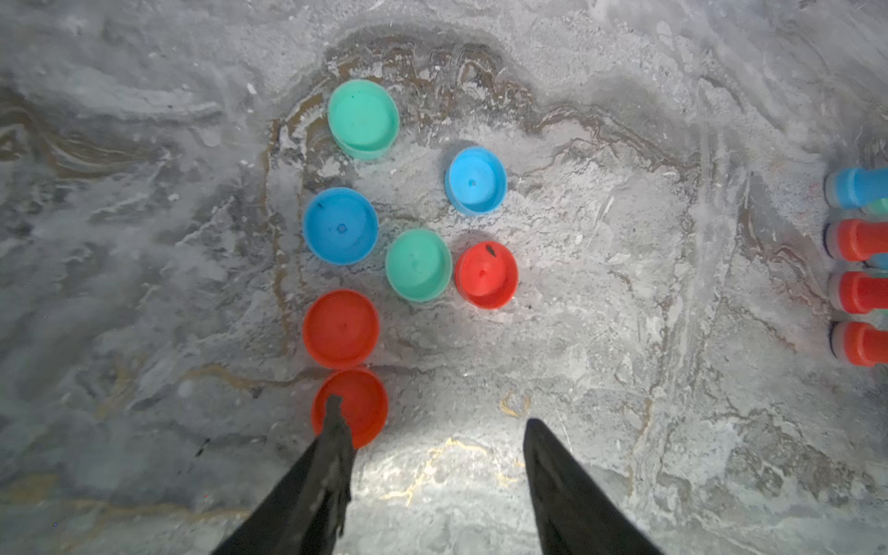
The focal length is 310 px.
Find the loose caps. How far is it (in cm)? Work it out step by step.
Pixel: (417, 263)
Opposite edges: (418, 229), (418, 302)
Size in the image = 302 - 229 = 73 px
Actual size ≈ 2.7 cm
Distance = focal length · actual size / size in the image = 310 · 2.7 / 73 = 11.5 cm
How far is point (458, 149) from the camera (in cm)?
13.5
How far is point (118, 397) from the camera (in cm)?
9.7
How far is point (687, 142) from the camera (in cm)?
17.6
